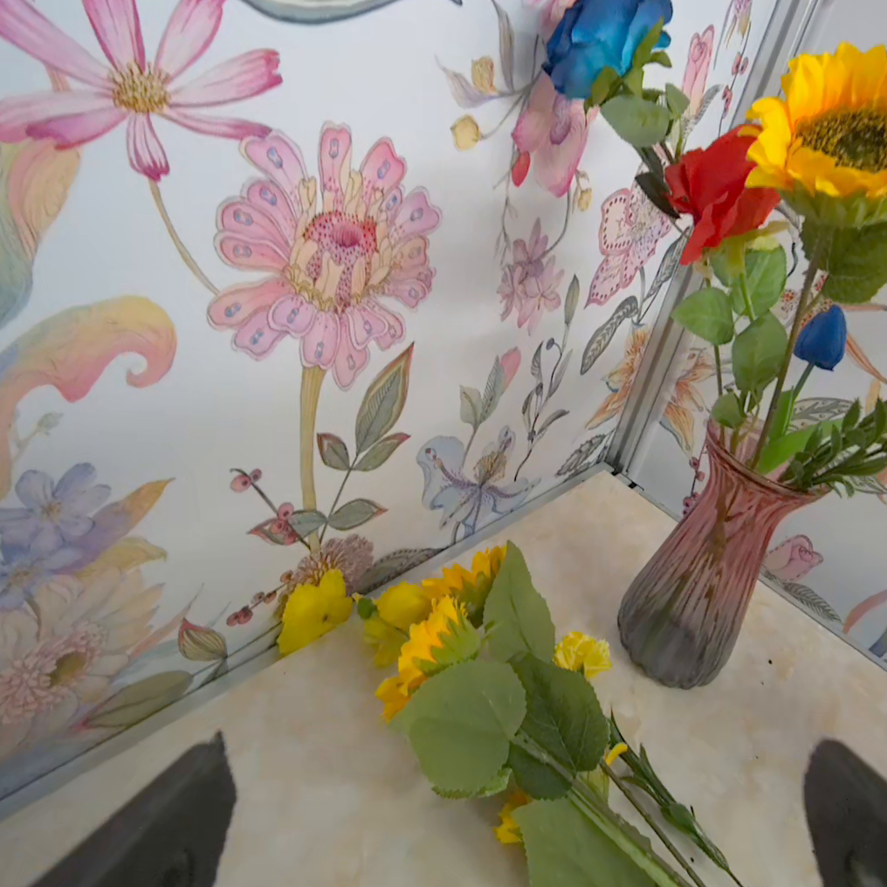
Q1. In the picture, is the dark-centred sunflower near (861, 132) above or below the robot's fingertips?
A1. above

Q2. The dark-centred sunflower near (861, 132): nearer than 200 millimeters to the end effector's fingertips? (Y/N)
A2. N

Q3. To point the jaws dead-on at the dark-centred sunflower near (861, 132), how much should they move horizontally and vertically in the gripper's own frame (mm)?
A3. right by 143 millimeters / up by 87 millimeters

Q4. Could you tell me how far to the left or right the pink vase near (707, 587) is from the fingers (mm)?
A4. right by 154 millimeters

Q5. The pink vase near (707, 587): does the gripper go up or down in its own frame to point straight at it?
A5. down

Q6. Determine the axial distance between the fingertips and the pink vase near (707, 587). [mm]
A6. around 319 millimeters

